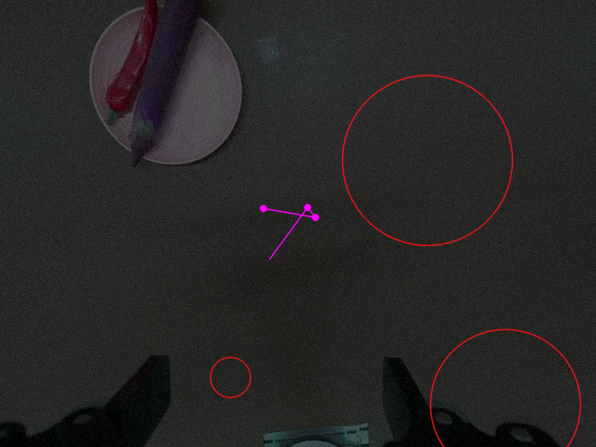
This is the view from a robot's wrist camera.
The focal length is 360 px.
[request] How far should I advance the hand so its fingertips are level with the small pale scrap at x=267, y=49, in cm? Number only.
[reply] 35.0
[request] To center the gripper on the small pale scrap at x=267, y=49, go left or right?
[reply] left
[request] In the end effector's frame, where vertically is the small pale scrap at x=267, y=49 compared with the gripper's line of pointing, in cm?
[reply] up 27.5
